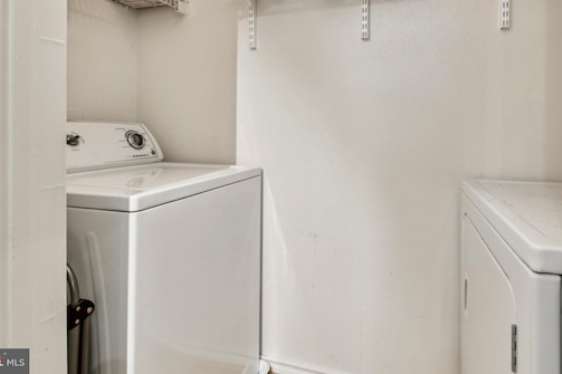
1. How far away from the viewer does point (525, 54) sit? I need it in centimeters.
105.7
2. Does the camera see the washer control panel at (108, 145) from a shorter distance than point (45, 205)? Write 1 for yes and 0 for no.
0
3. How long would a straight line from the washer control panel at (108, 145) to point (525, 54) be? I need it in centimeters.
129.6
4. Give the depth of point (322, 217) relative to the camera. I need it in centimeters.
122.0
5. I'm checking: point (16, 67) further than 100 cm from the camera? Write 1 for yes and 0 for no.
0
